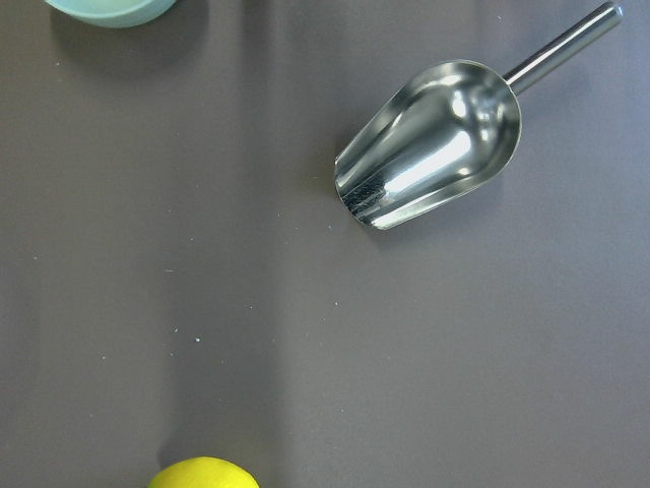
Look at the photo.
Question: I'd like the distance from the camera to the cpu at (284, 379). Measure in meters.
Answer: Can't see any cpu

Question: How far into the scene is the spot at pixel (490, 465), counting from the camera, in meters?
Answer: Roughly 0.378 m

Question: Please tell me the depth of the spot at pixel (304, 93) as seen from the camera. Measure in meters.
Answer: Roughly 0.390 m

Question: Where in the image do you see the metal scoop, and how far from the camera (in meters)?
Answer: (431, 142), 0.358 m

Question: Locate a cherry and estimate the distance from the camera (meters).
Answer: No cherry in this image

